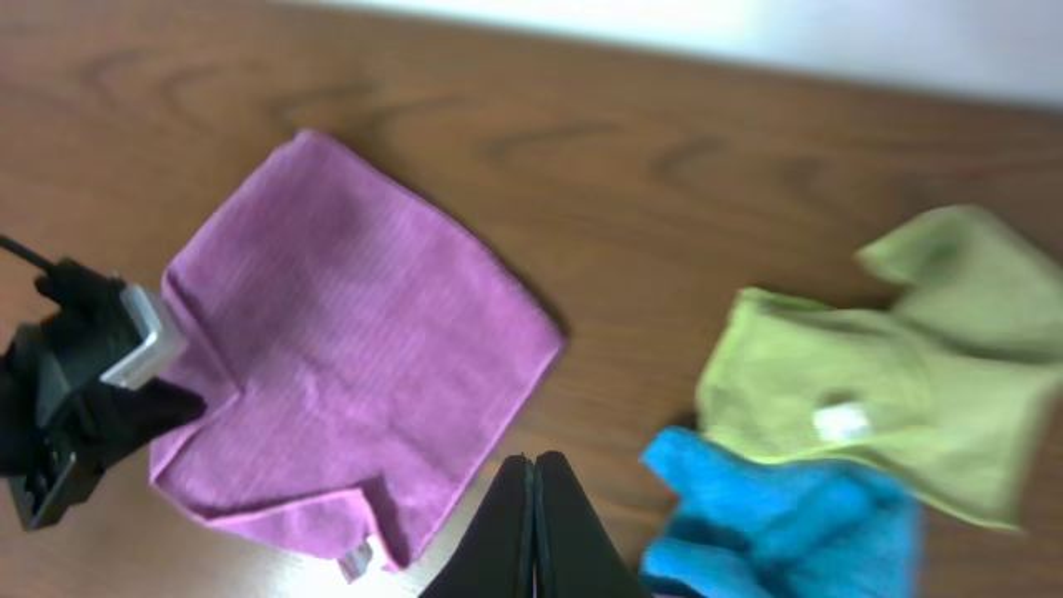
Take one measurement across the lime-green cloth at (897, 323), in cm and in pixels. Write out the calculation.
Actual span ≈ 16.1 cm
Opposite edges: (858, 460), (929, 213)
Span in the image = √((929 − 858)² + (460 − 213)²) = 257 px
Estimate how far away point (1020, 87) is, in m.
0.372
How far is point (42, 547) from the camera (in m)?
0.425
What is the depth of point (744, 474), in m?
0.335
